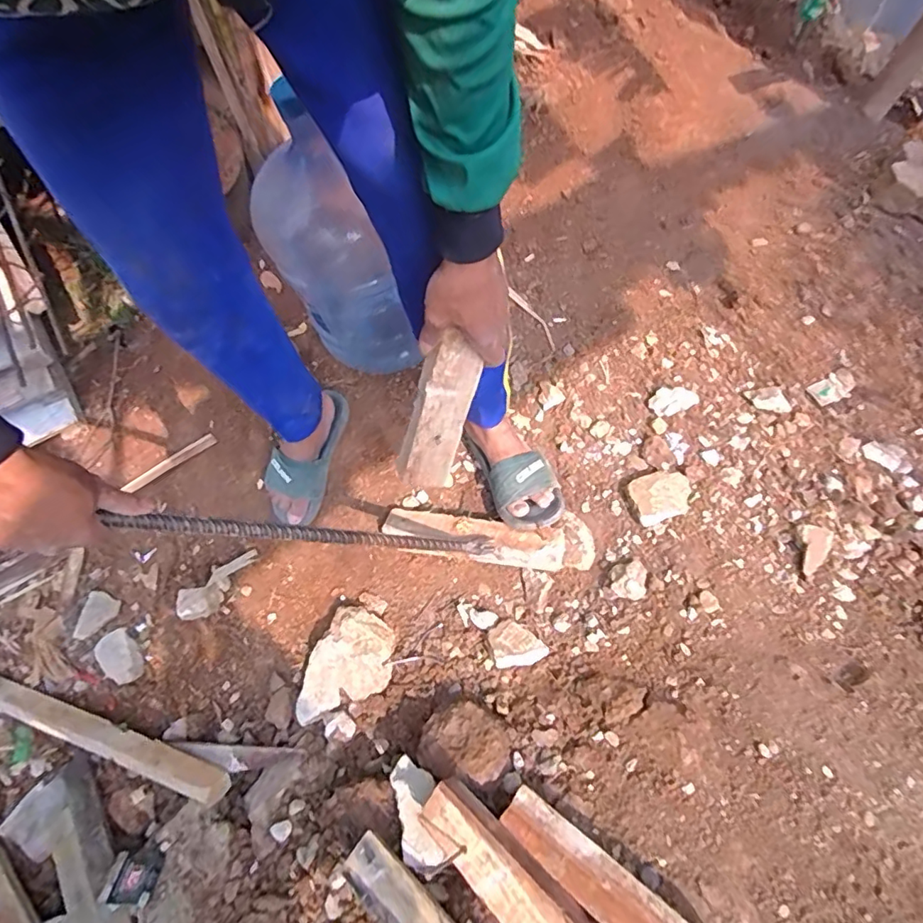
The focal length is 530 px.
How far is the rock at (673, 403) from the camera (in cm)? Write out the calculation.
Edges: (649, 408), (695, 392)
True size ≈ 8.9 cm
Size in the image = √((695 - 649)² + (408 - 392)²) = 49 px
Distance from the camera = focal length · true size / size in the image = 530 · 8.9 / 49 = 96.3 cm
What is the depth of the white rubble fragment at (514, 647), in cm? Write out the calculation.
Edges: (488, 646), (548, 647)
True size ≈ 9.0 cm
Size in the image = √((548 - 488)² + (647 - 646)²) = 60 px
Distance from the camera = focal length · true size / size in the image = 530 · 9.0 / 60 = 79.5 cm
